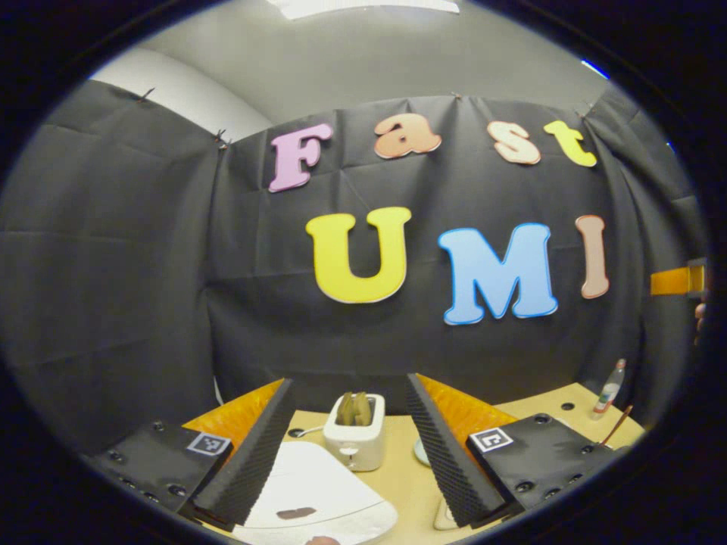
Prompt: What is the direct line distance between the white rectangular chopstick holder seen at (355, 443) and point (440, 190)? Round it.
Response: The distance separating the white rectangular chopstick holder seen at (355, 443) and point (440, 190) is roughly 84cm.

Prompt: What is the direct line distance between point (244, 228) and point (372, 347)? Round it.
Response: Between point (244, 228) and point (372, 347), the distance is 74cm.

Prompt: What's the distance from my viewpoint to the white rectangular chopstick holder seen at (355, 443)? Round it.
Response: The picture puts the white rectangular chopstick holder seen at (355, 443) at a depth of 41cm.

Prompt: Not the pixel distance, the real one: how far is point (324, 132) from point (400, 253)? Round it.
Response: The direct distance between point (324, 132) and point (400, 253) works out to 71cm.

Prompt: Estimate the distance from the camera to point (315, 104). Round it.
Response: Point (315, 104) has a depth from the camera of 200cm.

